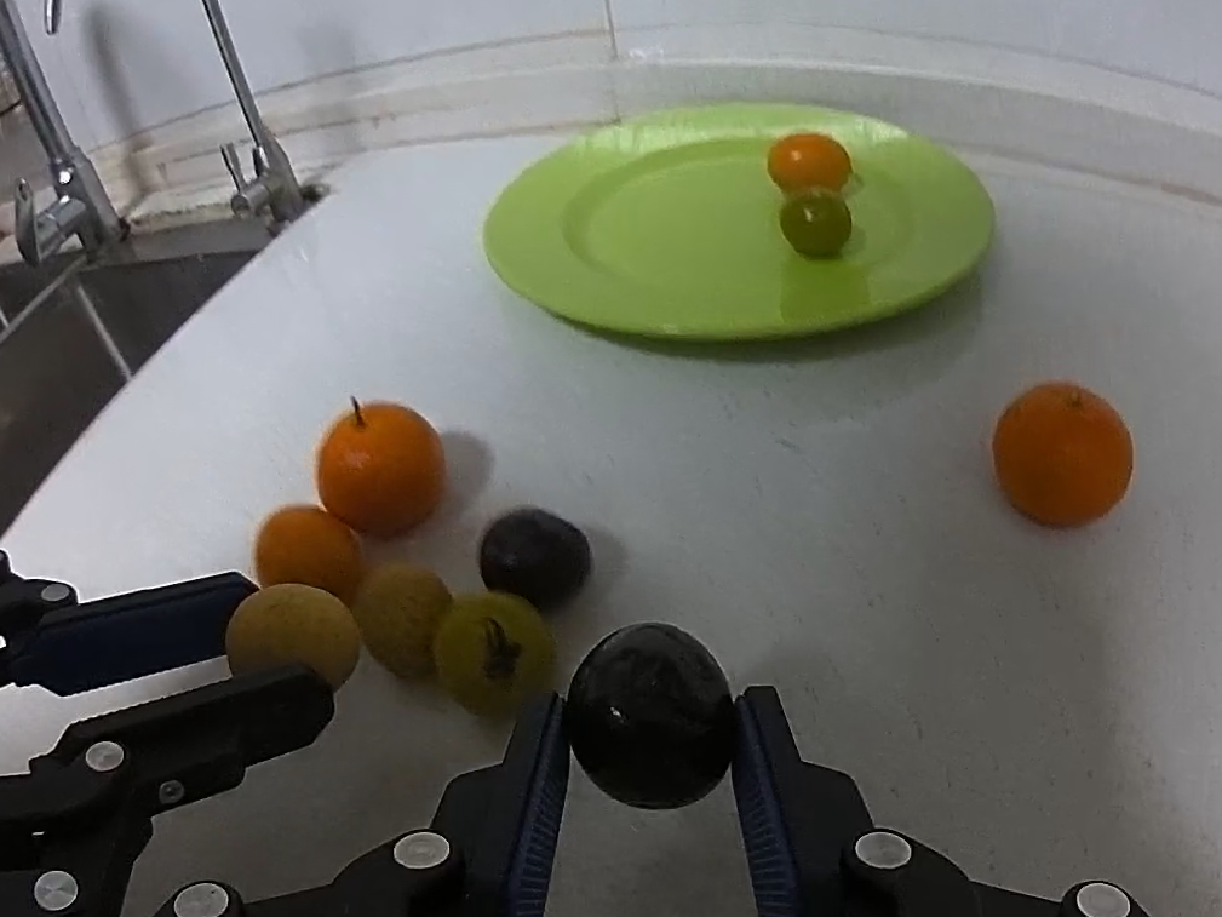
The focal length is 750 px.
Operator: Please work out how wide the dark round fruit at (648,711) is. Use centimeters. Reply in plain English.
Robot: The width of the dark round fruit at (648,711) is 2.9 cm.
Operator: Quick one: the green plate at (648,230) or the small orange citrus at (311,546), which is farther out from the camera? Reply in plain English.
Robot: Looking at the small orange citrus at (311,546) and the green plate at (648,230), the one further back is the green plate.
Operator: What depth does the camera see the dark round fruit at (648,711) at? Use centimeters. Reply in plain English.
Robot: The range from the camera to the dark round fruit at (648,711) is 11.0 cm.
